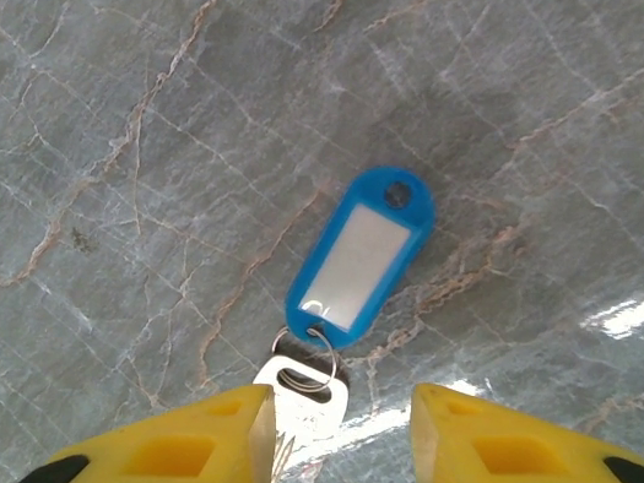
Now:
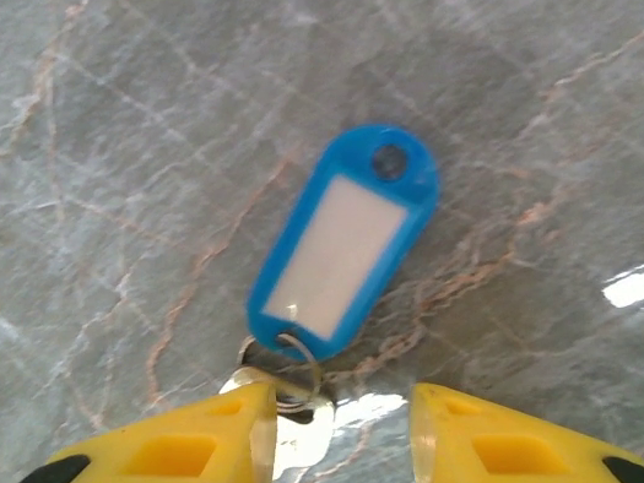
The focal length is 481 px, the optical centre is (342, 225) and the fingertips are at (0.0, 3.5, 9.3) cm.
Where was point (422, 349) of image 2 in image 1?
[421, 340]
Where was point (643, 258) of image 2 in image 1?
[587, 269]
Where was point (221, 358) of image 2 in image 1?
[261, 346]
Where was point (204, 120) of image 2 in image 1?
[257, 160]
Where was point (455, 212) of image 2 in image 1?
[447, 233]
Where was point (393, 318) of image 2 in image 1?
[398, 314]
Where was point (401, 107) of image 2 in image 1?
[407, 153]
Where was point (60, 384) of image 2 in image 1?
[125, 368]
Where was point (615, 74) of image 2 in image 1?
[562, 134]
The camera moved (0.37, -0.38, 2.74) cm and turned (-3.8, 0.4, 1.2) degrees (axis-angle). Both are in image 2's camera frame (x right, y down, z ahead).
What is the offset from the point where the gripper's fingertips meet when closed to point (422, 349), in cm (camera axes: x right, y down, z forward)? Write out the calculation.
In image 1: (421, 340)
Lens distortion: small
Without the rotation = (421, 340) rotated by (3.8, -0.4, -1.2) degrees = (419, 305)
Shift in y = 305 - 349 = -44 px
Pixels from centre = 305 - 225 = 80 px
Depth = (focal length * move down - pixels from centre * move ahead) / shift = (481 * (-0.38) - 80 * 2.74) / (-44) = (-182.78 - 219.2) / (-44) = -401.98 / (-44) = 9.1 cm
Right of the camera = (x - centre x) * depth / focal length = (422 - 342) * 9.1 / 481 = 1.5 cm
Down from the camera = (y - centre y) * depth / focal length = (349 - 225) * 9.1 / 481 = 2.3 cm
Offset = (right, down, depth) - fingertips = (1.5, 2.3, 9.1) - (0.0, 3.5, 9.3) = (1.5, -1.2, -0.2) cm
Is that point where the fingertips would close? maybe
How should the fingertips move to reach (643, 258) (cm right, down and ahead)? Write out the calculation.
In image 1: (587, 269)
Lens distortion: small
Without the rotation = (587, 269) rotated by (3.8, -0.4, -1.2) degrees = (582, 232)
Shift in x = 582 - 643 = -61 px
Pixels from centre = 582 - 342 = 240 px
Depth = (focal length * move right - pixels from centre * move ahead) / shift = (481 * 0.37 - 240 * 2.74) / (-61) = (177.97 - 657.6) / (-61) = -479.63 / (-61) = 7.9 cm
Right of the camera = (x - centre x) * depth / focal length = (643 - 342) * 7.9 / 481 = 4.9 cm
Down from the camera = (y - centre y) * depth / focal length = (258 - 225) * 7.9 / 481 = 0.5 cm
Offset = (right, down, depth) - fingertips = (4.9, 0.5, 7.9) - (0.0, 3.5, 9.3) = (4.9, -3.0, -1.4) cm
Is that point where the fingertips would close? no
